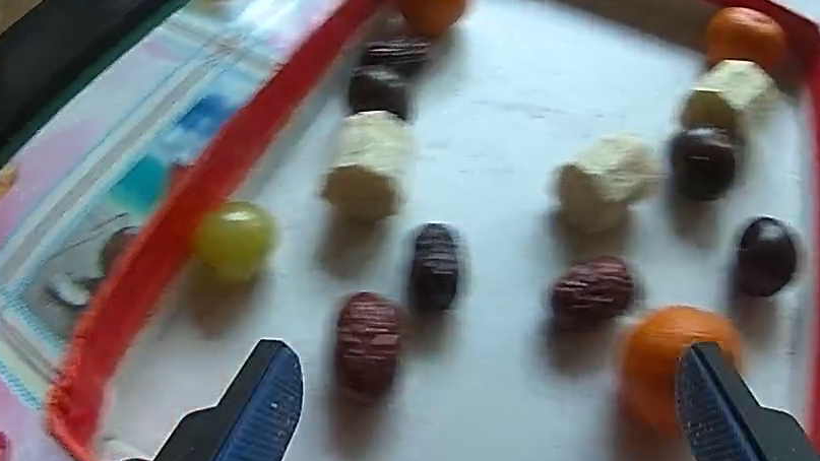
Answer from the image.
Suppose the picture is shown in a mirror. Does the dark wrinkly date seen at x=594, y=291 then appear on the left?
[a] no
[b] yes
=> b
Is the dark wrinkly date closest to the left or right edge of the photo?
[a] right
[b] left
=> a
If one person said the pale fruit chunk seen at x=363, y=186 is left of the tangerine seen at x=650, y=355 and another said the tangerine seen at x=650, y=355 is left of the pale fruit chunk, which claim would be wrong, the first claim or the second claim?
[a] the second claim
[b] the first claim
=> a
If I drag the tangerine seen at x=650, y=355 straight away from the pale fruit chunk, which way does it move in the image, left or right?
[a] right
[b] left
=> a
